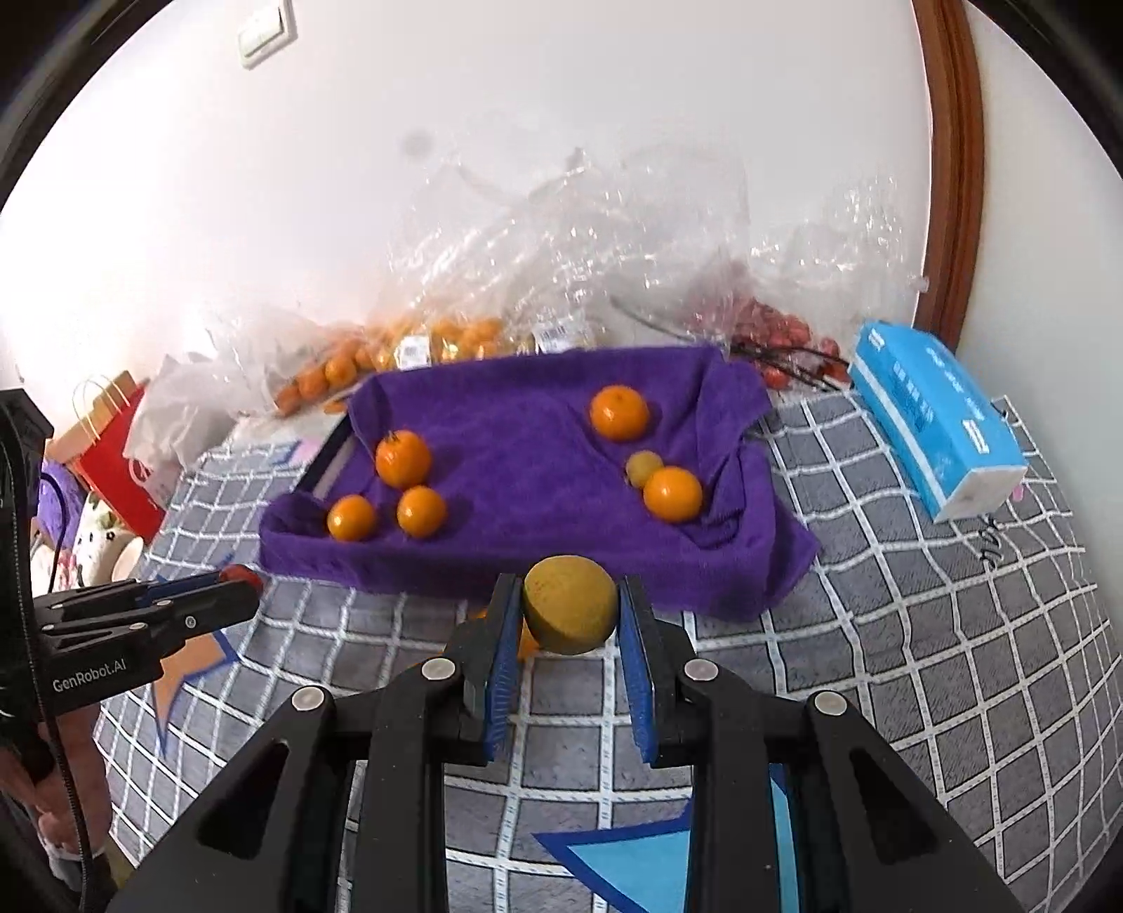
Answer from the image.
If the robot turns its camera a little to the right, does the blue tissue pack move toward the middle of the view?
Yes.
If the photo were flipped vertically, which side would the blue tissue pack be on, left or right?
Right.
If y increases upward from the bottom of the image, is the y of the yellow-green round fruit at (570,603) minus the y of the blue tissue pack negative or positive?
Negative.
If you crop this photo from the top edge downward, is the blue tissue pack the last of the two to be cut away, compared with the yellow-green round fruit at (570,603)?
No.
